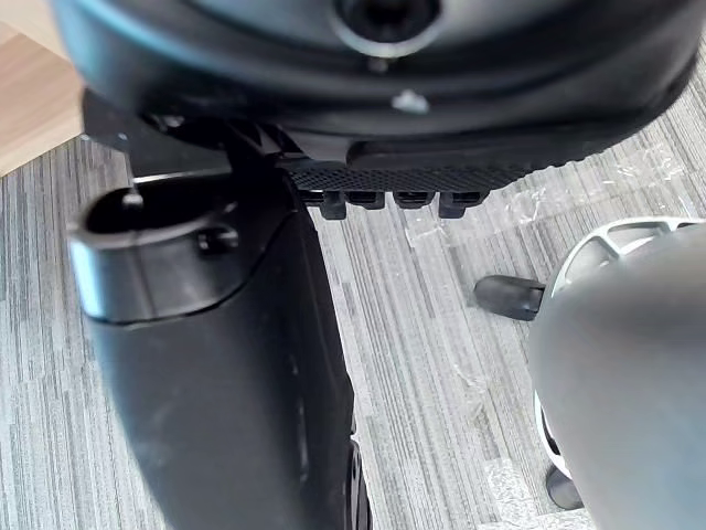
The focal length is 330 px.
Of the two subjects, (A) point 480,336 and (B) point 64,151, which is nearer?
(A) point 480,336

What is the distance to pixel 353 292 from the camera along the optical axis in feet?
2.07

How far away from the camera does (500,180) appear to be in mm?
85

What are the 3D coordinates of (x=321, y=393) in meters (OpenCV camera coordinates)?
(-0.007, 0.023, 0.063)

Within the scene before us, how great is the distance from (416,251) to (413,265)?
0.088 feet

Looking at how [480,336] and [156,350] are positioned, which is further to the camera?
[480,336]

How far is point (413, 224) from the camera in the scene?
2.018 feet

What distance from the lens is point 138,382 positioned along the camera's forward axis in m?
0.05

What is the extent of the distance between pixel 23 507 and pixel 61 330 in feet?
1.58

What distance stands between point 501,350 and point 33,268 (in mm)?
1191

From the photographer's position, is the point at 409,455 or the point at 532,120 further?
the point at 409,455

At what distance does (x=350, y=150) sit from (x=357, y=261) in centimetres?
57.8

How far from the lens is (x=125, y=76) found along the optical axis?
0.04 m

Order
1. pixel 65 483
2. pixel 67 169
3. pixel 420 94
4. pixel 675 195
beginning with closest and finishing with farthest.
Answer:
pixel 420 94
pixel 675 195
pixel 65 483
pixel 67 169

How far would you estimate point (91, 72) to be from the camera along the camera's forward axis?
0.05m

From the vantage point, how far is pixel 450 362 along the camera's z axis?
0.57m

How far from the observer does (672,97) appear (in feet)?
0.18

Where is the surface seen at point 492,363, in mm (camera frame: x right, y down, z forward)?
(220, 155, 555)

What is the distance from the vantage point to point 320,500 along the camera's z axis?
0.06 m

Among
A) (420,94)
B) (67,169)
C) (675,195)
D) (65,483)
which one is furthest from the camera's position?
(67,169)

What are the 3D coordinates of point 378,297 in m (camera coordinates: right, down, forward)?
(0.035, 0.050, 0.618)

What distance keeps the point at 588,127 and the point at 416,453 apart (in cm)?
62.0

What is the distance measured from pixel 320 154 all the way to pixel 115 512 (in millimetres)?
1036
